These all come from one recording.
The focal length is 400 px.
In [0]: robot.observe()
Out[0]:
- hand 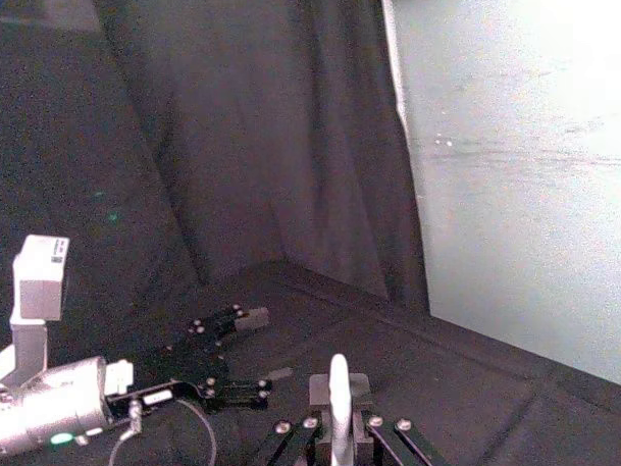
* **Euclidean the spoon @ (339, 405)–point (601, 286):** 70.0 centimetres
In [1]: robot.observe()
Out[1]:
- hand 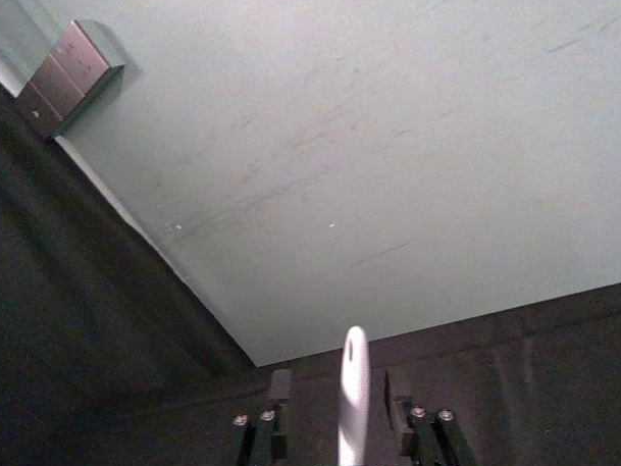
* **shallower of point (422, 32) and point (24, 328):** point (422, 32)
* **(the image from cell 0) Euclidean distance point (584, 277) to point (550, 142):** 23.7 centimetres
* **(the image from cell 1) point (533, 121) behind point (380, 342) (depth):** 12.6 centimetres
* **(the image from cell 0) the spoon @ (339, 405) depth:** 13.8 centimetres
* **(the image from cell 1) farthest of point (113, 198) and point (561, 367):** point (113, 198)
